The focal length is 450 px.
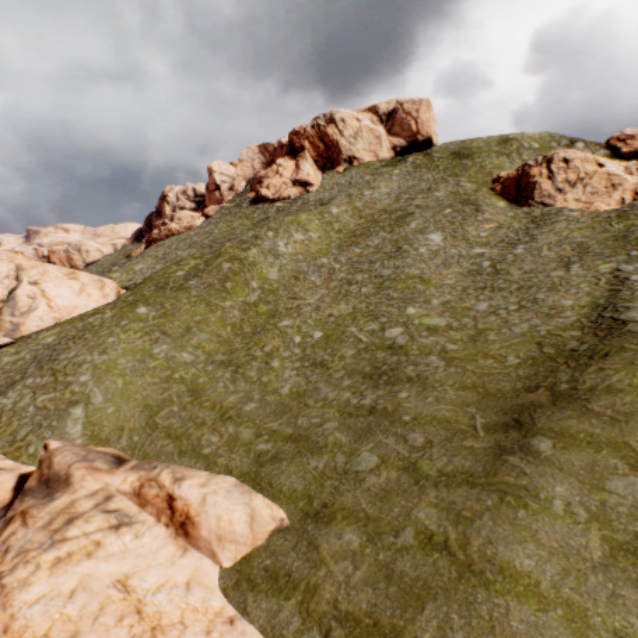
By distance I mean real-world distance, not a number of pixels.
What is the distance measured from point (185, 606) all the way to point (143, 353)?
2016 cm

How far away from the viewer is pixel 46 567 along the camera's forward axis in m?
13.1

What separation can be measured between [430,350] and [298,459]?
1117cm

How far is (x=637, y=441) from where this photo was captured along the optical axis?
16.0 meters

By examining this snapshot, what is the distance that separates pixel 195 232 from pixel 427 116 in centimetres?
4545

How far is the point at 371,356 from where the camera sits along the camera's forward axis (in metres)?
28.6

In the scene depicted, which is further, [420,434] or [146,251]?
[146,251]

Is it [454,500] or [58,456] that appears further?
[58,456]

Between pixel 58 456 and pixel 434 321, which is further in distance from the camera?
pixel 434 321

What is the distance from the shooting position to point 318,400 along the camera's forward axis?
82.7 feet

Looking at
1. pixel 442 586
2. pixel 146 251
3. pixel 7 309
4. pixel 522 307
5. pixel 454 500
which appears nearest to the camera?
pixel 442 586

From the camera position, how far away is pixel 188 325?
34219 mm

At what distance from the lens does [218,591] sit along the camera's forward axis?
14283mm

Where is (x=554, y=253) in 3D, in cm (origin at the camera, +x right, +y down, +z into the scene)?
(1831, -514, 3613)

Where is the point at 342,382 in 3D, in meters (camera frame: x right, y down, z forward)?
(1.28, 3.69, 26.41)

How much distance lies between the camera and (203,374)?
96.7 ft

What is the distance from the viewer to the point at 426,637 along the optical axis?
37.4 ft

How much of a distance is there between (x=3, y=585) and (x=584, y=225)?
45562 mm

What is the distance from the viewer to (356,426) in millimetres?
21816

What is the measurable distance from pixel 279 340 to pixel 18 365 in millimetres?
18680

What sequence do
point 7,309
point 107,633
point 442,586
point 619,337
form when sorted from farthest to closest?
point 7,309 > point 619,337 > point 442,586 > point 107,633

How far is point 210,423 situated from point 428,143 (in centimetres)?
7067

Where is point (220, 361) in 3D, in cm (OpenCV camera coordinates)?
(-692, 294, 3082)
